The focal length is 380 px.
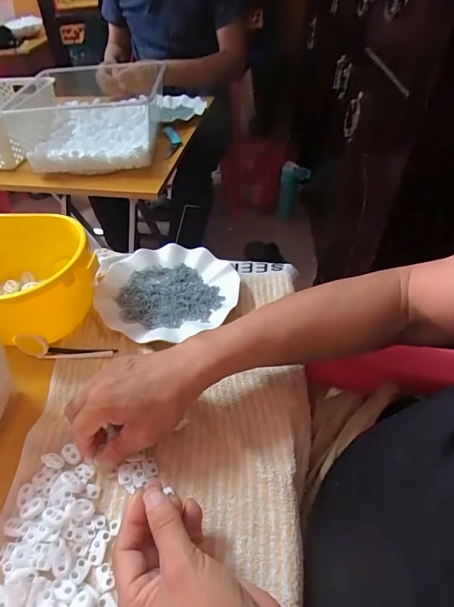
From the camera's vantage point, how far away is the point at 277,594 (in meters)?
0.283

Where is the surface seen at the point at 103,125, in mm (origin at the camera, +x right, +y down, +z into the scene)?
(-296, -415, 888)

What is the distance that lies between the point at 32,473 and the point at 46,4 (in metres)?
1.786

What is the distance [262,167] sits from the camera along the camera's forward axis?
1675 mm

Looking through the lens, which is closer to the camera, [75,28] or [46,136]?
[46,136]

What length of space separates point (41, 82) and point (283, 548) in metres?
1.139

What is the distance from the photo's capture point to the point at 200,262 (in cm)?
55.3

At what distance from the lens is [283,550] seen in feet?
0.999

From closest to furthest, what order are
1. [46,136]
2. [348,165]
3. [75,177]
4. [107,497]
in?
[107,497]
[75,177]
[46,136]
[348,165]

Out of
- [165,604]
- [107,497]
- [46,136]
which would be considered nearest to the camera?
[165,604]

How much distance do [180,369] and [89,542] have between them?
0.529 ft

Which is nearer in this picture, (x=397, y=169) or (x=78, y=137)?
(x=78, y=137)

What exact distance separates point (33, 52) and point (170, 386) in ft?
8.153

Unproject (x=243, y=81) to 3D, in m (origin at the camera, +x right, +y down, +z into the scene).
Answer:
(0.040, -0.708, 1.294)

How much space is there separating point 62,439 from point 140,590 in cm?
17.1

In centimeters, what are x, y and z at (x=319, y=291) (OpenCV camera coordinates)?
(9.0, -1.0, 40.6)

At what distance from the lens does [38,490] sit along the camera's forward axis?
0.319 m

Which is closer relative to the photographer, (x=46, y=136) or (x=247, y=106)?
(x=46, y=136)

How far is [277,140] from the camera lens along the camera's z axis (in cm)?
156.6

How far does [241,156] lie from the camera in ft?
5.270

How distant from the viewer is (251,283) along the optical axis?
541mm

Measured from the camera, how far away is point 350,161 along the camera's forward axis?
5.544 feet

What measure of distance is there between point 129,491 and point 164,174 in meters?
0.655
